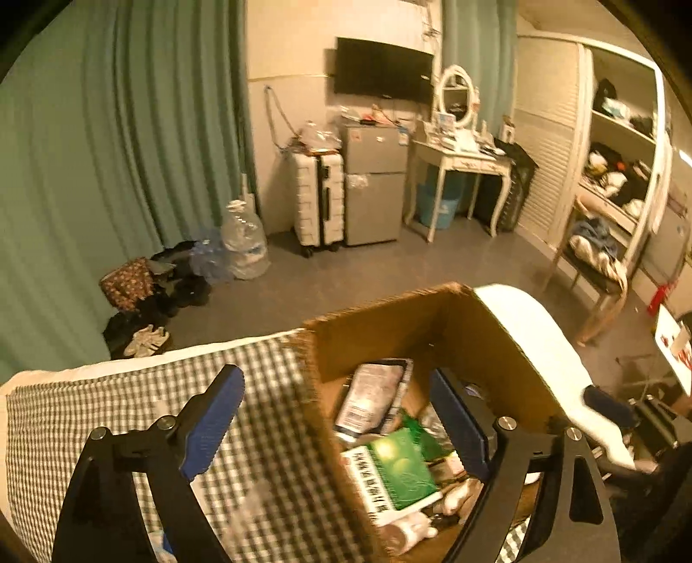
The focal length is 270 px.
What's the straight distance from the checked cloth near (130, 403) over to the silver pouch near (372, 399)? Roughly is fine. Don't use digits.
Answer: Forty centimetres.
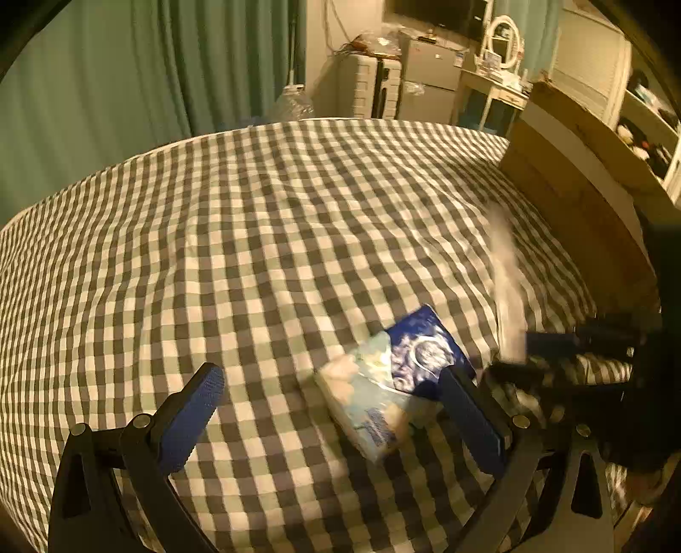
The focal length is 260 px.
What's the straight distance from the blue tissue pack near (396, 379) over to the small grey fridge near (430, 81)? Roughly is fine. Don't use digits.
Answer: One hundred seventy-four centimetres.
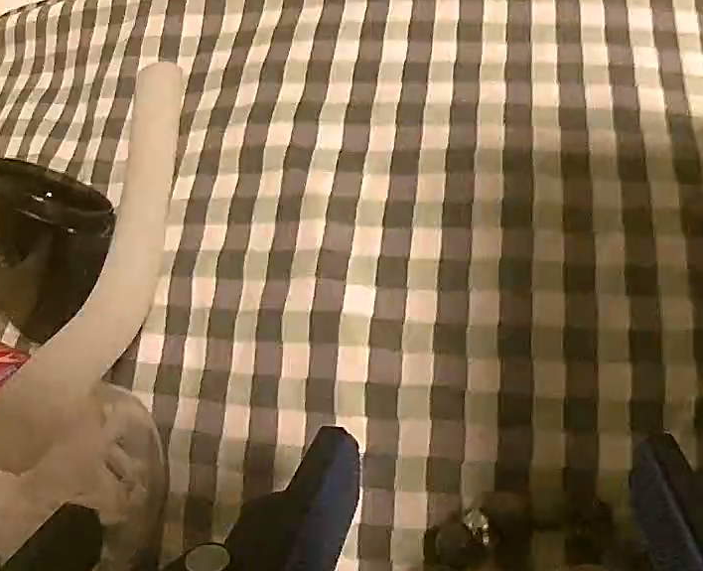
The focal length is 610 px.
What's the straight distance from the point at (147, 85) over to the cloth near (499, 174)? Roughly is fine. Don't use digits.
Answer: Fifteen centimetres.
